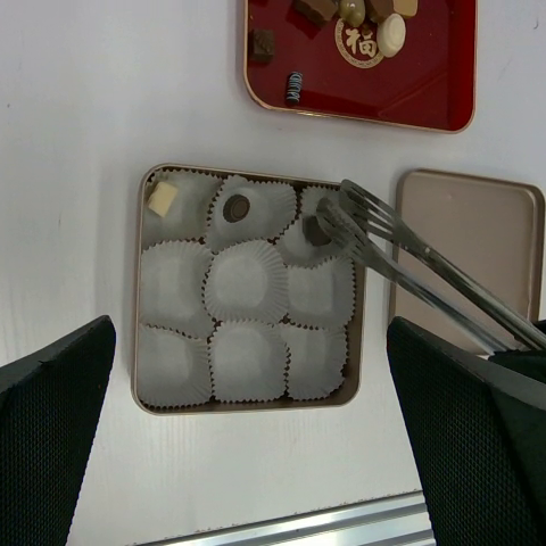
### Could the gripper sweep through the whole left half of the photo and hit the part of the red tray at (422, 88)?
no

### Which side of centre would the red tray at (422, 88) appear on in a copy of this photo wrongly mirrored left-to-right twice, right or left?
right

